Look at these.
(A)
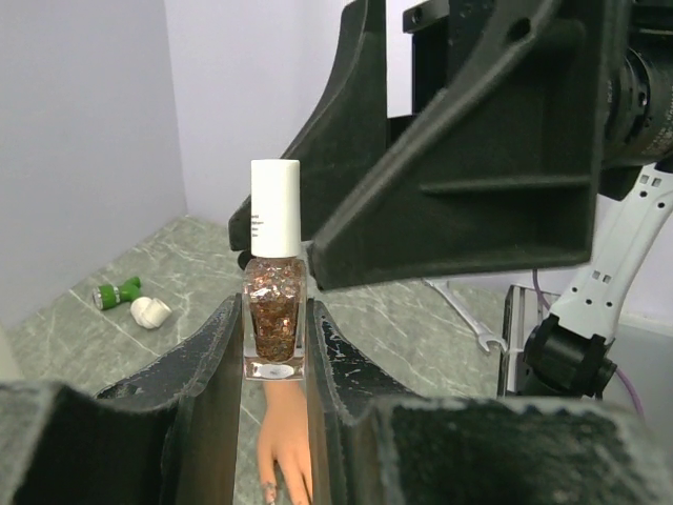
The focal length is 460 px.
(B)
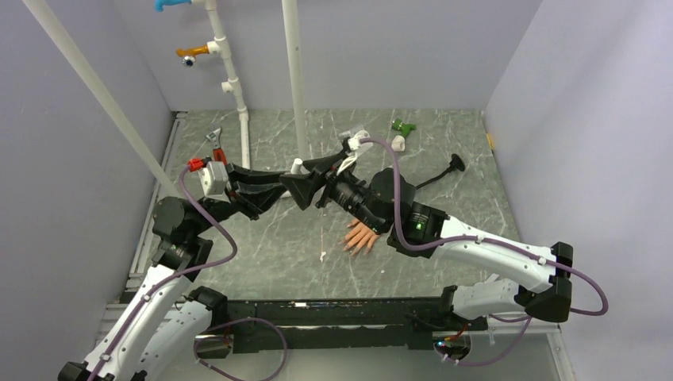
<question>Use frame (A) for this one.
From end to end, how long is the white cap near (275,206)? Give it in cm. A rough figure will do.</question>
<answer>3 centimeters end to end.</answer>
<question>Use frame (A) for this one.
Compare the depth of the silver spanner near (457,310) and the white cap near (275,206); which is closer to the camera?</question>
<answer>The closer one is the white cap.</answer>
